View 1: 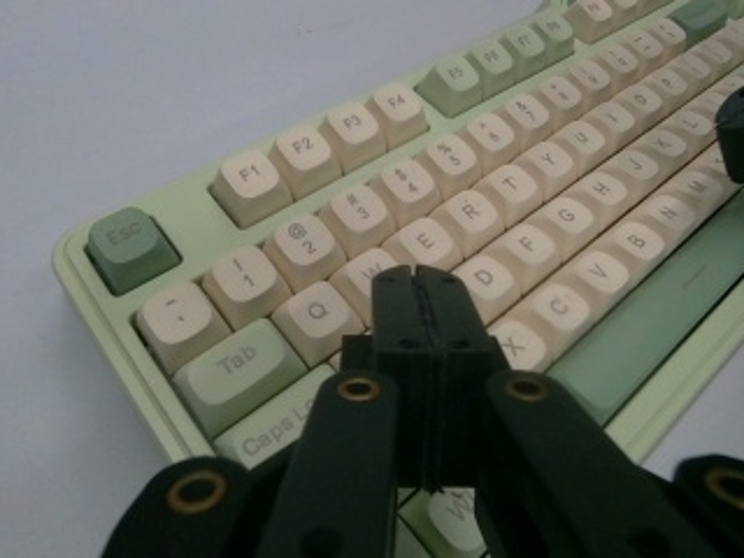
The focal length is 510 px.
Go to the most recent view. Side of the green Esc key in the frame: left.
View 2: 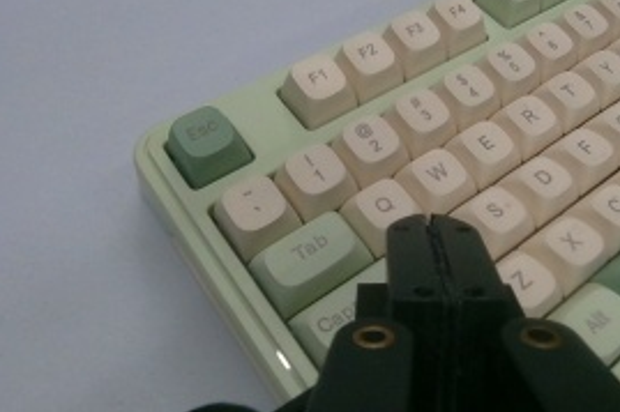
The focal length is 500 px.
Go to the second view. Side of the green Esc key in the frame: left.
